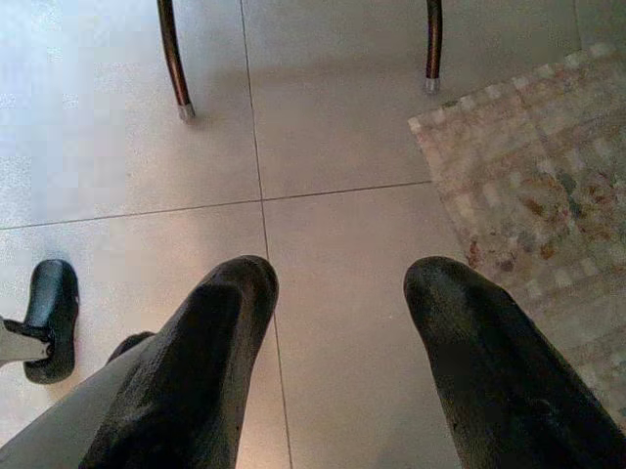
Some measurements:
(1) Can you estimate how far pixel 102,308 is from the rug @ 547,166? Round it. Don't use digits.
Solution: thirty-one inches
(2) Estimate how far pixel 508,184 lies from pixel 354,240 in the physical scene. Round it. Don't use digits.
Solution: eleven inches
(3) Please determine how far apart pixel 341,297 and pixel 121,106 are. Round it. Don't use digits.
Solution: nineteen inches
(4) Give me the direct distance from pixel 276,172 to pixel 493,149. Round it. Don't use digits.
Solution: fifteen inches
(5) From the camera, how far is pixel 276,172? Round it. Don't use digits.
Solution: twenty-six inches
